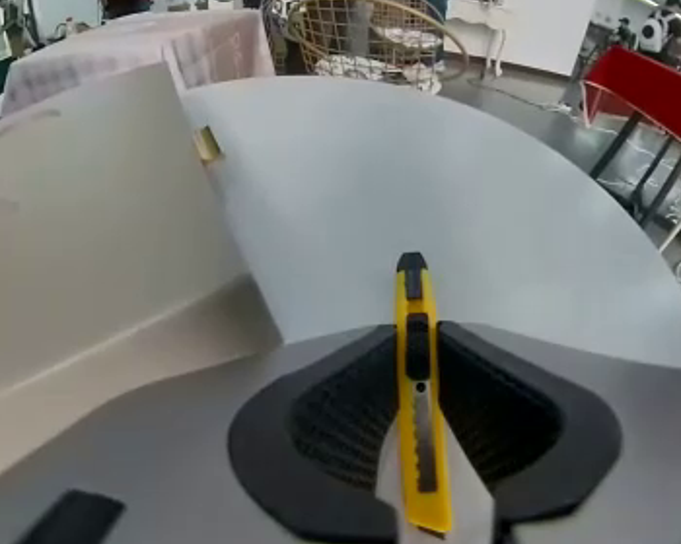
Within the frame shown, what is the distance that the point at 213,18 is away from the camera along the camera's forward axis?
2.102 ft

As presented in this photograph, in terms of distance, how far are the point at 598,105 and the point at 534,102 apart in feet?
4.88

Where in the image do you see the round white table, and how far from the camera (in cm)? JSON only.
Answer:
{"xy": [440, 183], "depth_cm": 17.4}

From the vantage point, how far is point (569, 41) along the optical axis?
2047mm

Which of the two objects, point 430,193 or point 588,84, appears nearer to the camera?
point 430,193

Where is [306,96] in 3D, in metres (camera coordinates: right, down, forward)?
(-0.040, -0.166, 0.254)

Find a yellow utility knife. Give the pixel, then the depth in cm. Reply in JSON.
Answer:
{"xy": [415, 399], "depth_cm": 10.9}

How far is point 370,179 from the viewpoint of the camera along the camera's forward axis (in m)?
0.18

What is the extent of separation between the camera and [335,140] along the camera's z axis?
0.20 metres

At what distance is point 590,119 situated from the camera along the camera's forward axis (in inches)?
36.56

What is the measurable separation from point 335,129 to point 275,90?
10.7cm

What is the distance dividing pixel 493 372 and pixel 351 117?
0.22 metres

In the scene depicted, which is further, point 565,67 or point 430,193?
point 565,67

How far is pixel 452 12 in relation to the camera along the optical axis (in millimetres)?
1979

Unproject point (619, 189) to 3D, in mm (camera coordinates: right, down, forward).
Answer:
(1476, -355, 1076)

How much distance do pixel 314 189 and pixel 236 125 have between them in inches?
4.31

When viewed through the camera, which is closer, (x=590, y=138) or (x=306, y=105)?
(x=306, y=105)

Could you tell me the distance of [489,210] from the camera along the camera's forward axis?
0.521ft

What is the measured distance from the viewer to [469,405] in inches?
3.48
